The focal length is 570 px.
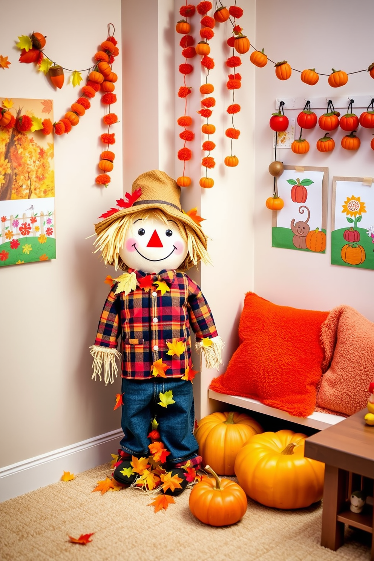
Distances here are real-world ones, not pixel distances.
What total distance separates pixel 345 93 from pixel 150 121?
0.83 meters

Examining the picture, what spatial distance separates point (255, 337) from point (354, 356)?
473mm

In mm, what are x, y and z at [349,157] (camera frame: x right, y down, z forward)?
(685, -521, 2422)

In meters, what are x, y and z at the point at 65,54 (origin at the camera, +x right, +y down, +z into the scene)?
(-0.51, -0.94, 2.39)

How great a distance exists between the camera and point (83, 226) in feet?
8.38

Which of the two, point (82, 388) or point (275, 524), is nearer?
point (275, 524)

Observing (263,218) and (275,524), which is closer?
(275,524)

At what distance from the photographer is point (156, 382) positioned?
235cm

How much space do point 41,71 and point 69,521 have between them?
5.77 ft

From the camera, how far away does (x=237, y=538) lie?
6.66 ft

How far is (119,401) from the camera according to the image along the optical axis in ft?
7.82

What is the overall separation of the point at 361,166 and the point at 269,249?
61cm

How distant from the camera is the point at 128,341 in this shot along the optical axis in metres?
2.35

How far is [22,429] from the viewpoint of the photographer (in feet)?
7.89

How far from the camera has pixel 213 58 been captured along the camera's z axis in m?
2.49

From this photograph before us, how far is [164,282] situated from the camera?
7.70ft

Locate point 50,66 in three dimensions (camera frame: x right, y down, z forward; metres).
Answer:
(-0.55, -0.87, 2.33)

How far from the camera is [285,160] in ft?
8.71

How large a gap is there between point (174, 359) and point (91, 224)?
734mm

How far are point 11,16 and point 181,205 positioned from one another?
1016 millimetres

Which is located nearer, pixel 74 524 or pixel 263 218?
pixel 74 524
